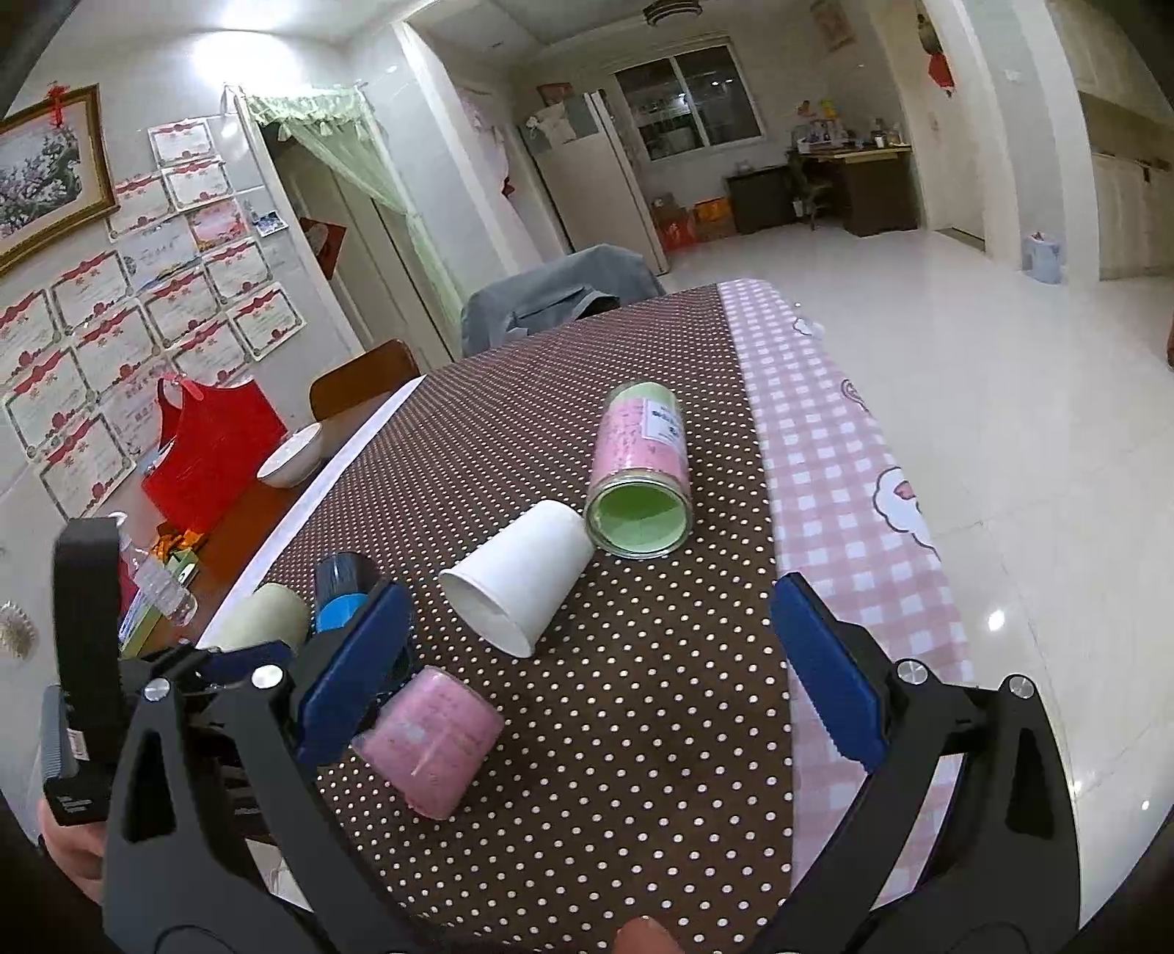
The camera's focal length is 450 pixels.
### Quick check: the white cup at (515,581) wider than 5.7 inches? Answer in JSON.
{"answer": false}

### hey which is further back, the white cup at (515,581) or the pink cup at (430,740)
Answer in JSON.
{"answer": "white cup"}

